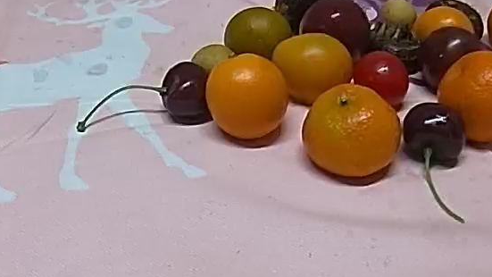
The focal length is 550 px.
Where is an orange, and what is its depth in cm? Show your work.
Location: (352, 129)
Endpoints: (310, 110), (396, 154)
Size in pixels = sqrt((396 - 310)^2 + (154 - 110)^2) = 97 px
Actual size: about 4.1 cm
Depth = focal length * actual size / size in pixels = 550 * 4.1 / 97 = 23.2 cm
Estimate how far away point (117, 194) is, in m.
0.233
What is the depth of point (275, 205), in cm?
22.3
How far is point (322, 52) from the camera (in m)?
0.260
